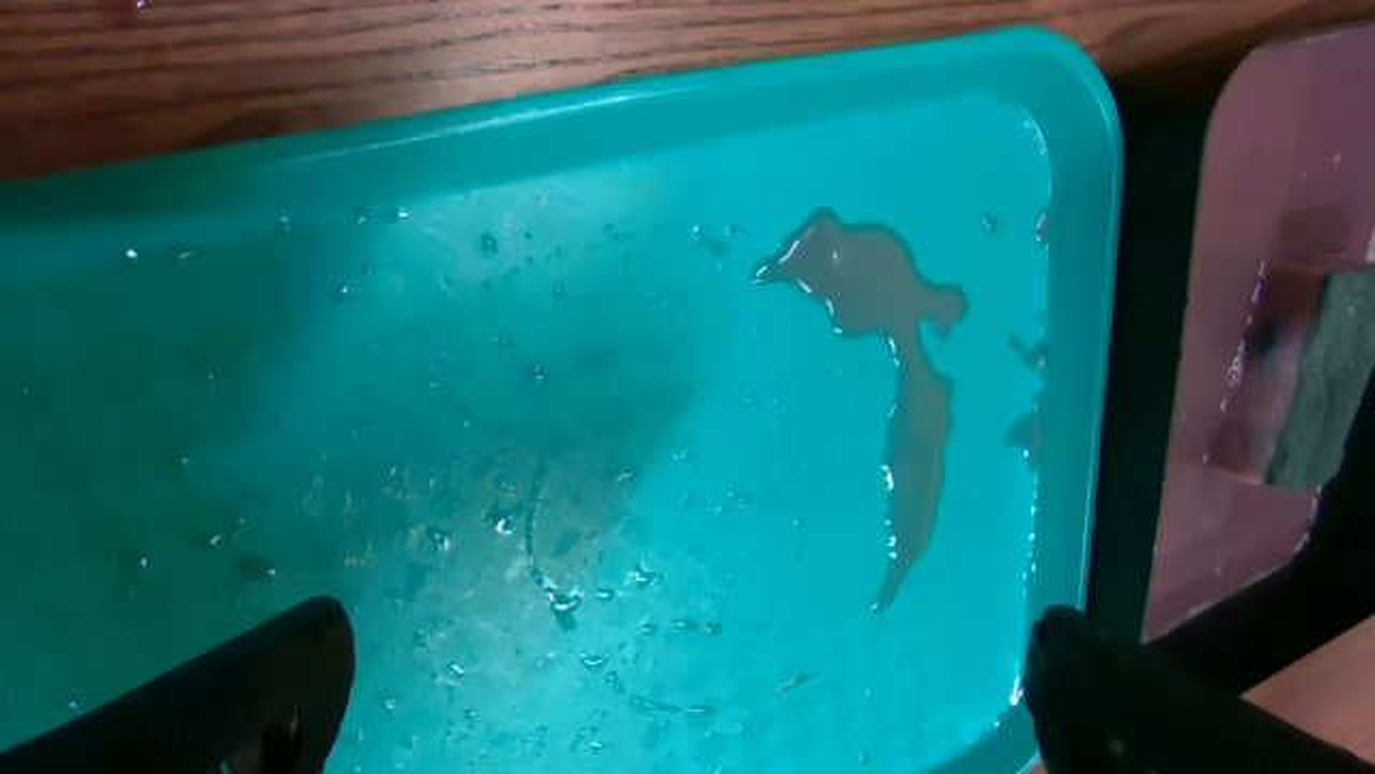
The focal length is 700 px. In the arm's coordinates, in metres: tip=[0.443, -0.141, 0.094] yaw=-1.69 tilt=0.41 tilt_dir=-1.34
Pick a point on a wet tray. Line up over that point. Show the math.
Wet tray: pixel (430, 431)
Where the gripper would land: (543, 408)
Gap right in the picture ≈ -0.028 m
Gap up in the picture ≈ -0.002 m
Picture right, in the arm's axes = (cos(yaw), sin(yaw)) = (cos(-1.69), sin(-1.69)) = (-0.119, -0.993)
Picture up, in the arm's axes = (-sin(yaw), cos(yaw)) = (0.993, -0.119)
Move = gap right × picture right + gap up × picture up = -0.028 × (-0.119, -0.993) + (-0.002) × (0.993, -0.119) = (0.001, 0.028) m
Goal = tip + move = (0.443, -0.141) + (0.001, 0.028) = (0.444, -0.113) m
Distance to move = √(0.001² + 0.028²) = 0.028 m
Lined up already (within 0.02 m)? 0.028 ≥ 0.02, so no
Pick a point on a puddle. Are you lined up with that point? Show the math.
Puddle: pixel (903, 409)
Where the gripper would land: (543, 408)
Gap right in the picture ≈ 0.118 m
Gap up in the picture ≈ -0.015 m
Picture right, in the arm's axes = (cos(yaw), sin(yaw)) = (cos(-1.69), sin(-1.69)) = (-0.119, -0.993)
Picture up, in the arm's axes = (-sin(yaw), cos(yaw)) = (0.993, -0.119)
Move = gap right × picture right + gap up × picture up = 0.118 × (-0.119, -0.993) + (-0.015) × (0.993, -0.119) = (-0.029, -0.115) m
Goal = tip + move = (0.443, -0.141) + (-0.029, -0.115) = (0.414, -0.256) m
Distance to move = √((-0.029)² + (-0.115)²) = 0.119 m
Lined up (within 0.02 m)? 0.119 ≥ 0.02, so no
